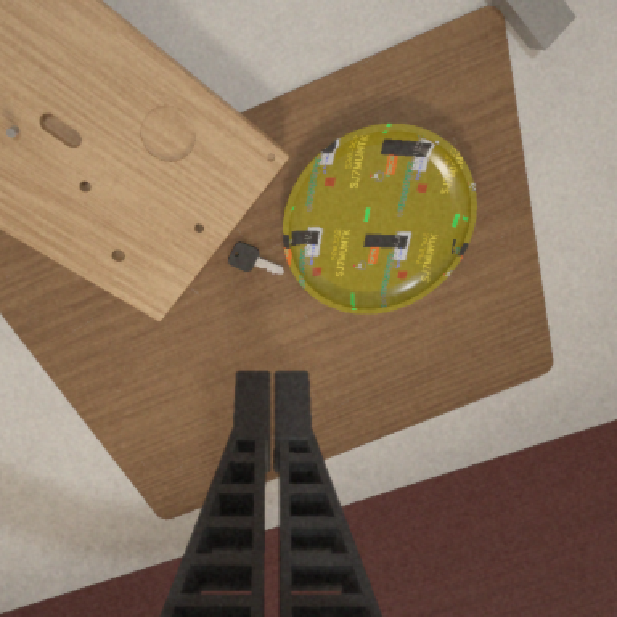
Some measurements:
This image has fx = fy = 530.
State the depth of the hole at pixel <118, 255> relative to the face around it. about 0.009 m
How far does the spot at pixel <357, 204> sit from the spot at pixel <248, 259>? about 0.098 m
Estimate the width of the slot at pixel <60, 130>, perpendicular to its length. about 0.012 m
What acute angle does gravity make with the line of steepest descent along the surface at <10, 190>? about 90°
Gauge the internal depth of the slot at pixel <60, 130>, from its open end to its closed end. about 0.010 m
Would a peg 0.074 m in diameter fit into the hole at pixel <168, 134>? no
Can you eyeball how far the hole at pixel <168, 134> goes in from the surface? about 0.003 m
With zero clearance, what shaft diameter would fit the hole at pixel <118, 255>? about 0.010 m
